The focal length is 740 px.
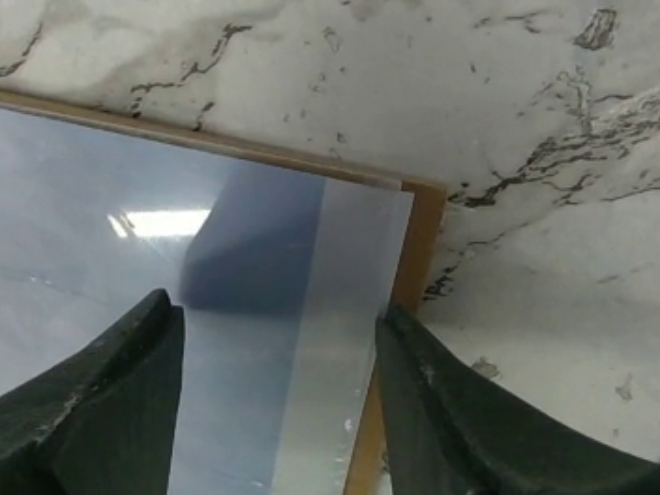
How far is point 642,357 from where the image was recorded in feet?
0.492

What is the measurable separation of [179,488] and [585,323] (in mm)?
109

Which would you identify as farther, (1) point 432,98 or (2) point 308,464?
(2) point 308,464

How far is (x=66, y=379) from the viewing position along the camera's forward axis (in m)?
0.100

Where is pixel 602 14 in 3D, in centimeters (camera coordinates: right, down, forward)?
(4.5, -3.9, 12.2)

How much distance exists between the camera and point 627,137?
13.1cm

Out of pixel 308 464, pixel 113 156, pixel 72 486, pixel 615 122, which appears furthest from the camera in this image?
pixel 308 464

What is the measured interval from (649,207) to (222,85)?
0.083m

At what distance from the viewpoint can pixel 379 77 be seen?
0.437 feet

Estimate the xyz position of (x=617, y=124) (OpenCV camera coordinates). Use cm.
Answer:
(5.1, -2.2, 13.0)

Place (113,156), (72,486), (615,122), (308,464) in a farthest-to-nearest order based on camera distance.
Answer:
(308,464) → (113,156) → (615,122) → (72,486)

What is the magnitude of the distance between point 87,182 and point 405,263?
0.226 feet

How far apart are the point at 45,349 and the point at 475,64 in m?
0.120

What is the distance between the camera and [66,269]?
0.541ft

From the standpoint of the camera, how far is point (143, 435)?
11.4cm

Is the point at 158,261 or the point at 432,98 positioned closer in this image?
the point at 432,98

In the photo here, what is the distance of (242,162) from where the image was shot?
14.5 cm

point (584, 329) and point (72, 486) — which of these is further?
point (584, 329)

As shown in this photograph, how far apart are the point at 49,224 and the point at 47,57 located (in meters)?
0.037

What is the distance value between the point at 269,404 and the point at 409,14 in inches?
3.69

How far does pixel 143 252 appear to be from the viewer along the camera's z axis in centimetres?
15.9

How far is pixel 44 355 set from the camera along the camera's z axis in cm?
17.7

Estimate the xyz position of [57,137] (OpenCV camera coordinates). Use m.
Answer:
(-0.057, -0.023, 0.150)
